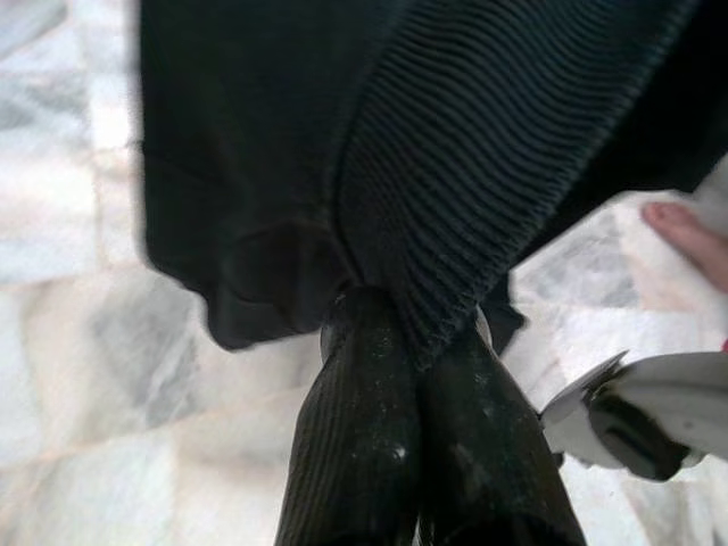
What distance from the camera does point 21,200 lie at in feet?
2.267

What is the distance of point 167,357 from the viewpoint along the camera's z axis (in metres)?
0.677

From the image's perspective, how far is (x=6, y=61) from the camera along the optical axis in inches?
29.45

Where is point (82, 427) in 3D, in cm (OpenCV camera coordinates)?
(-39.7, 21.0, 63.3)

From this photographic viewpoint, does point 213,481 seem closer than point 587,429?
No

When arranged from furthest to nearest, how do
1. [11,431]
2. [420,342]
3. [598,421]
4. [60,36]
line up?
1. [60,36]
2. [11,431]
3. [598,421]
4. [420,342]

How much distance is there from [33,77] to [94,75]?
0.091 metres

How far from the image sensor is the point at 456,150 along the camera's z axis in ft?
0.227

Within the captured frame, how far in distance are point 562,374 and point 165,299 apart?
2.153ft

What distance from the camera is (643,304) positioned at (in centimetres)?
85.5

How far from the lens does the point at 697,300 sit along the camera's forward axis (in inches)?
34.71

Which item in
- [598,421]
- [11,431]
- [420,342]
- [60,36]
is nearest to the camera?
[420,342]

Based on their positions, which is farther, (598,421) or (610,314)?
(610,314)

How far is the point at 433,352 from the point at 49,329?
75.5 cm

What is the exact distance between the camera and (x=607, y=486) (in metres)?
0.759

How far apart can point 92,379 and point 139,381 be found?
6.2cm

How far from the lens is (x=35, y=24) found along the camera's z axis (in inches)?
30.45

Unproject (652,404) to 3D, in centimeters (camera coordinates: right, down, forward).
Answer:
(22.5, 10.3, 36.6)

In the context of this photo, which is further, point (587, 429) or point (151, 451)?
point (151, 451)

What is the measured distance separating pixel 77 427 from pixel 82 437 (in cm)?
1.5

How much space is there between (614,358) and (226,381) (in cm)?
51.7

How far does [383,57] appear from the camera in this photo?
81 millimetres

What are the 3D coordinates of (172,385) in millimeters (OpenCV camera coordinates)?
(-288, 161, 670)
